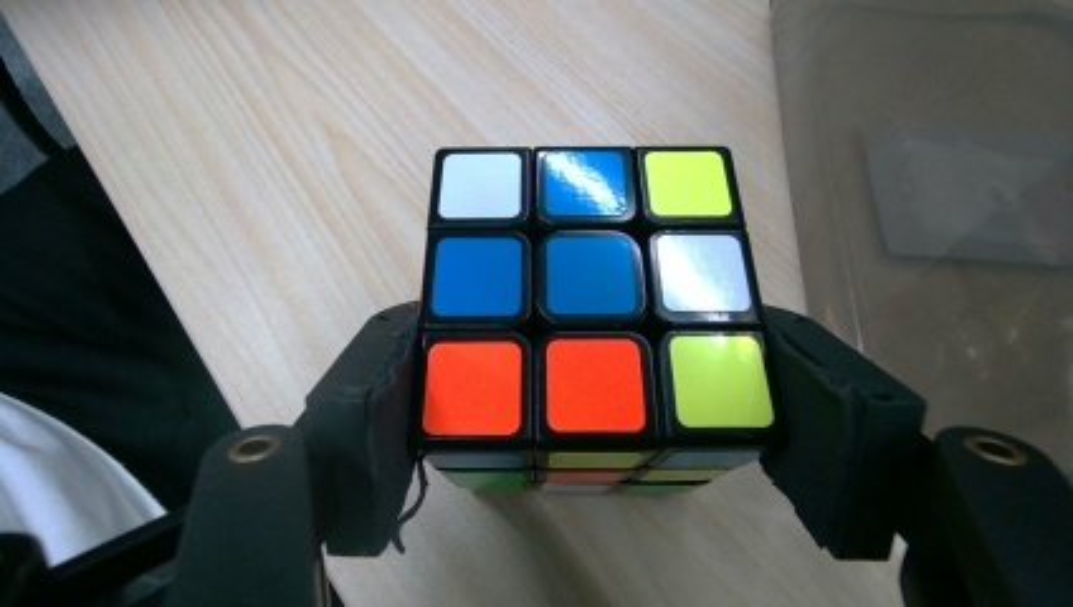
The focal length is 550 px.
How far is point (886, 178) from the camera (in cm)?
17.6
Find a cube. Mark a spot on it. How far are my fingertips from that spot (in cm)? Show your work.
Where the fingertips would meet: pixel (579, 335), depth ~ 11.2 cm
Cube: pixel (595, 309), depth ~ 8.9 cm
Ahead = object depth - fingertip depth = 8.9 - 11.2 = -2.3 cm
Right of the fingertips ~ 0.1 cm
Down from the fingertips ~ -0.5 cm
Total distance = sqrt(ahead**2 + right**2 + down**2) = sqrt((-2.3)**2 + 0.1**2 + (-0.5)**2) = 2.4 cm
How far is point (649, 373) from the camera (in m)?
0.084
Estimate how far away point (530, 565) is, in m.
0.130
